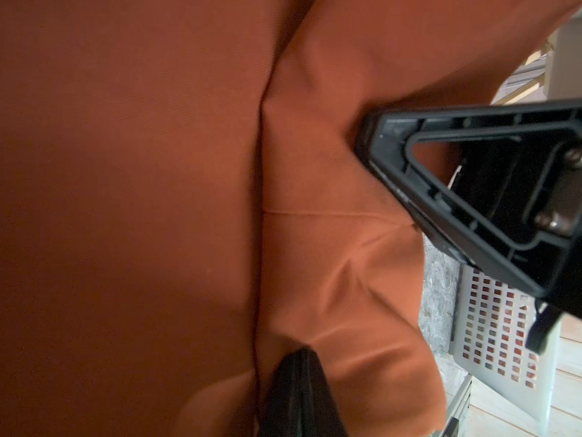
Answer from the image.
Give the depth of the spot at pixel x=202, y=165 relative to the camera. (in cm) 7.1 cm
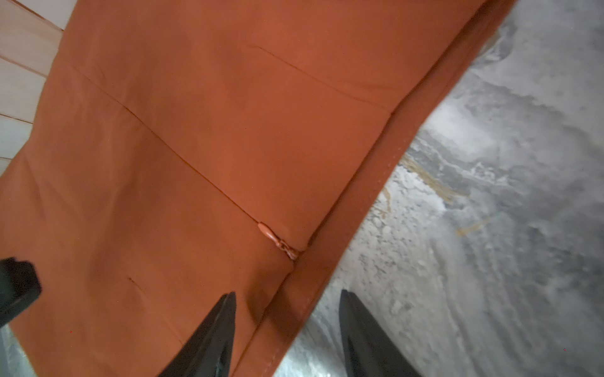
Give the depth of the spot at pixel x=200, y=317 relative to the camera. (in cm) 11.8 cm
